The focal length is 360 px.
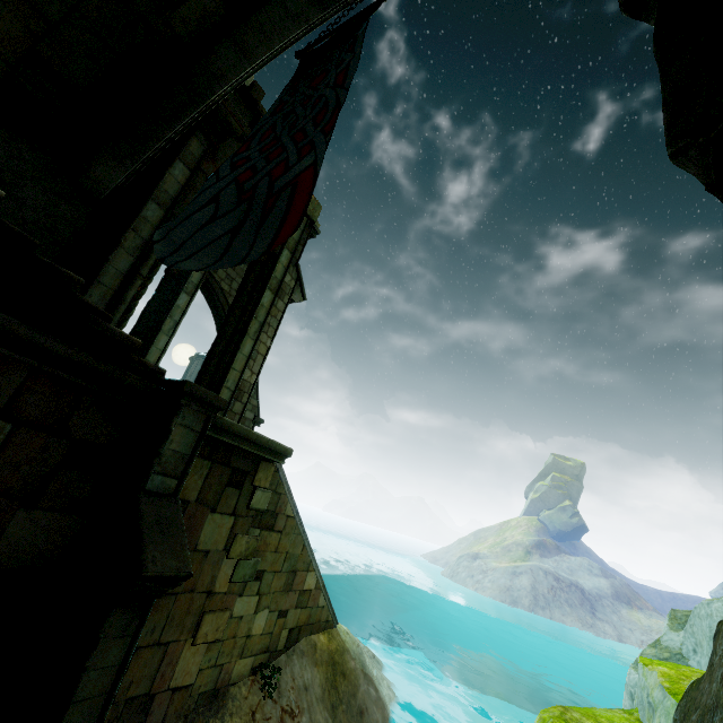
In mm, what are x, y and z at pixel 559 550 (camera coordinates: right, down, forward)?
(26496, 25289, 48312)

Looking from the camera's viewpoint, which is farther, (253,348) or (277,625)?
(253,348)

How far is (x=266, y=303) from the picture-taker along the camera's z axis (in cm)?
998

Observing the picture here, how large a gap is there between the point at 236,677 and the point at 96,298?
24.5 ft

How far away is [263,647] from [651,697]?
685 cm

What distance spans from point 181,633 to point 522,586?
145 ft

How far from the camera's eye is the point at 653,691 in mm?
5812

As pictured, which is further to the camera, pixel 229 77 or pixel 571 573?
pixel 571 573

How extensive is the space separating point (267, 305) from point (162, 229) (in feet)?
20.8

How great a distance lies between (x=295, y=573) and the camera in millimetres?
8172

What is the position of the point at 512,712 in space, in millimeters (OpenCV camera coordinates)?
(5111, 11886, 12250)

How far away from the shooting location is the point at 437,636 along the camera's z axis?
33.2 meters

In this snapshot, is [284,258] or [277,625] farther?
[284,258]

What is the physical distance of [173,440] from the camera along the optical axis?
4.89 meters

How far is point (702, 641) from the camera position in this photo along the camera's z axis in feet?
24.2

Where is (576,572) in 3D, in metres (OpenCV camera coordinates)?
(26.34, 25.79, 44.25)

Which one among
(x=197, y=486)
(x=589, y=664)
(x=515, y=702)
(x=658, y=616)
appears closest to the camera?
(x=197, y=486)

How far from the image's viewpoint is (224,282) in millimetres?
13531

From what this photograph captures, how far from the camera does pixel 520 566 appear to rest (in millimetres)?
42062

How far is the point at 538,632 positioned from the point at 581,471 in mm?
44848

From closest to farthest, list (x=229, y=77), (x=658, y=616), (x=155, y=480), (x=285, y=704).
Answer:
(x=155, y=480), (x=229, y=77), (x=285, y=704), (x=658, y=616)

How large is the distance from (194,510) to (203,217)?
458cm

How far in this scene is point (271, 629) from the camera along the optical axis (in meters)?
7.58
